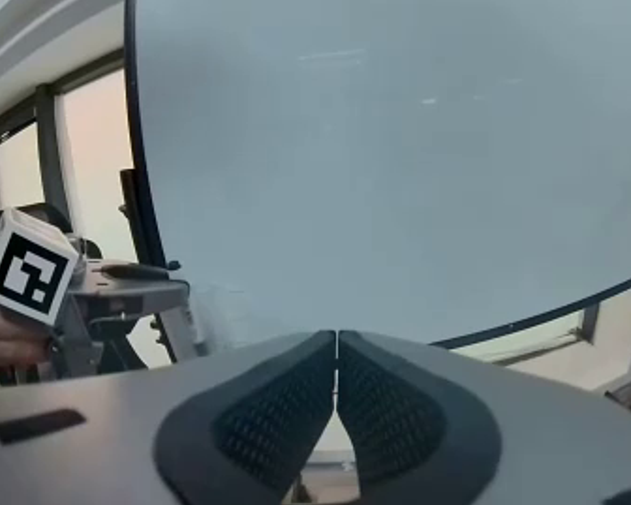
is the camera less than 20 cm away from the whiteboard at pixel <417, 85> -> No.
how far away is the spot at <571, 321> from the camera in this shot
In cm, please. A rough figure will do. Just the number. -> 113
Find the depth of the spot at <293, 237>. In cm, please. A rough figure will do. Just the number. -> 37
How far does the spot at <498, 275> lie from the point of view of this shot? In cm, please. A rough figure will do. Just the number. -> 37
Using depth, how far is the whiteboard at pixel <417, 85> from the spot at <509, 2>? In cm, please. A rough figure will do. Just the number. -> 20
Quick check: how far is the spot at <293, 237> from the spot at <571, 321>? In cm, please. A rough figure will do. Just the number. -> 156
